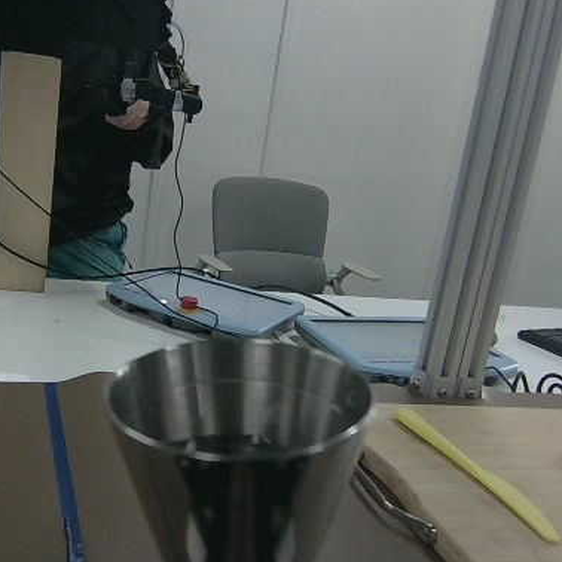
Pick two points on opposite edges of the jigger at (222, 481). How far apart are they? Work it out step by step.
Real size ≈ 6.0 cm
Edges: (134, 481), (345, 481)
Apparent size = 345 − 134 = 211 px
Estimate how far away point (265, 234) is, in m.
2.338
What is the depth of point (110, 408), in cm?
20.4
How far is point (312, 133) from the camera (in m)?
2.656
